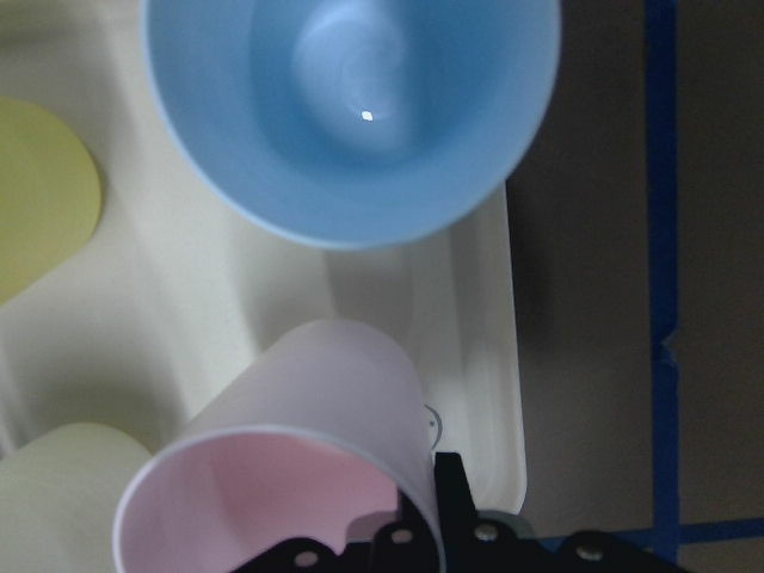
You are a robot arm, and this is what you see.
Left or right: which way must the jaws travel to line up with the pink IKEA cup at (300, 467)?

Looks like left.

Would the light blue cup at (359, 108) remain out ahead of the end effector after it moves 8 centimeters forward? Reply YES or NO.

NO

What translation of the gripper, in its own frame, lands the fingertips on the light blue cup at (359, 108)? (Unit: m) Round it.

You'd move 0.02 meters left, 0.11 meters up and 0.04 meters forward.

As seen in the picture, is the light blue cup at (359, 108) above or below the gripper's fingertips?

The light blue cup at (359, 108) appears above the gripper's fingertips in the picture.

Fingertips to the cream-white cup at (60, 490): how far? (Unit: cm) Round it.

Approximately 12 centimeters.

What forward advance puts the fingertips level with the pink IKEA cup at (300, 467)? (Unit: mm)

About 28 millimeters along the axis.

